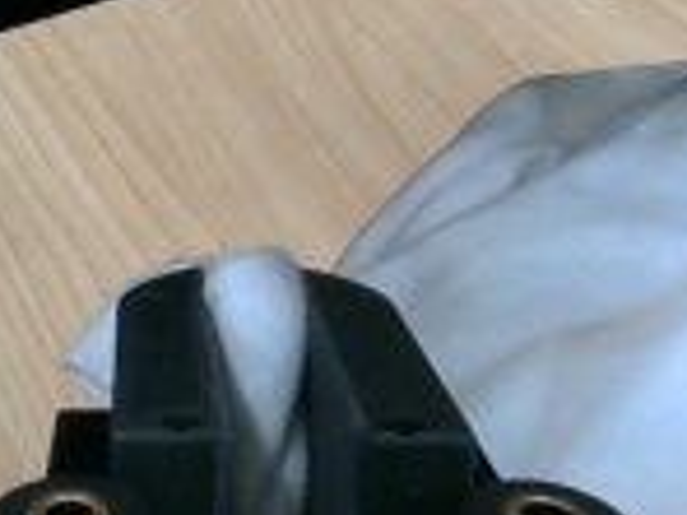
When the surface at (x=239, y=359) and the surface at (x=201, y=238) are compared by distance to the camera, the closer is the surface at (x=239, y=359).
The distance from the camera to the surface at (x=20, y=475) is 9.8 in.
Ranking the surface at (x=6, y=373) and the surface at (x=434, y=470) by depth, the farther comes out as the surface at (x=6, y=373).
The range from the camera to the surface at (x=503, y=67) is 15.4 in.
